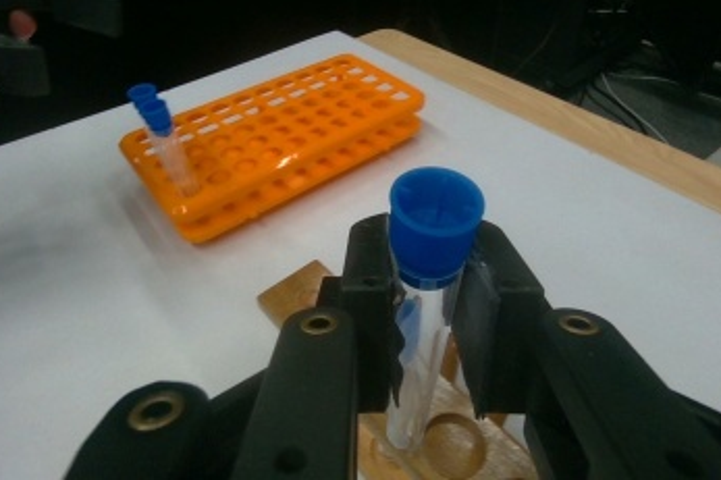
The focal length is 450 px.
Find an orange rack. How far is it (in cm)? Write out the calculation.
Pixel: (273, 140)
Edges: (153, 192), (416, 89)
Span in the image = √((416 - 153)² + (192 - 89)²) = 282 px
Physical span ≈ 23.9 cm
Depth = focal length × physical span / span in the image = 450 × 23.9 / 282 = 38.1 cm
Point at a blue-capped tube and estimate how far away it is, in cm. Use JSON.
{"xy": [437, 204], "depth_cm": 7.1}
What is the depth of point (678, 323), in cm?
29.0
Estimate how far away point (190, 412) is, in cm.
5.4
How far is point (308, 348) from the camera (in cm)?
6.3
